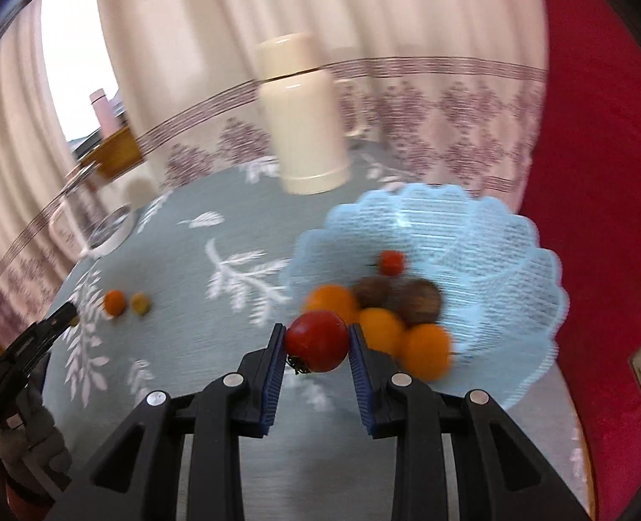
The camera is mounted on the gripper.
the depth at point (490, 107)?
54.8 centimetres
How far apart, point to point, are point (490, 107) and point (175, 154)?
88.5 centimetres
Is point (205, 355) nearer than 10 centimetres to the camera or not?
no
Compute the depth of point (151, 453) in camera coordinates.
4.0 centimetres
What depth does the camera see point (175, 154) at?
53.5 centimetres
